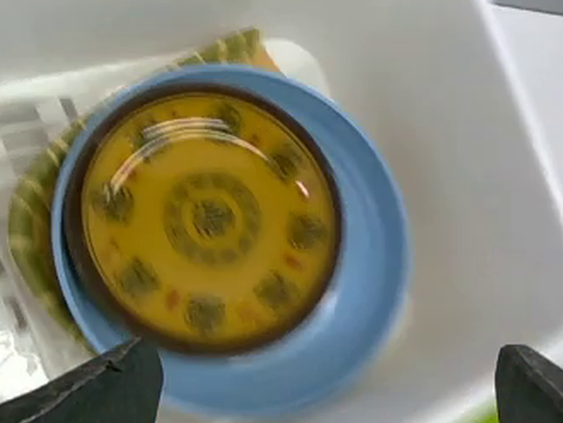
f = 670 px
Query: Checking: how far is the spot at pixel (516, 268) from my camera right now in centimeters?
Result: 39.3
Query: Point to a gold plate, then give the depth in centimeters.
Result: (208, 220), 37.8 cm
Query: If I'm looking through this camera, how far away is the spot at pixel (299, 128) in centimeters?
Result: 39.6
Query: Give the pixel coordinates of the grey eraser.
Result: Not in frame
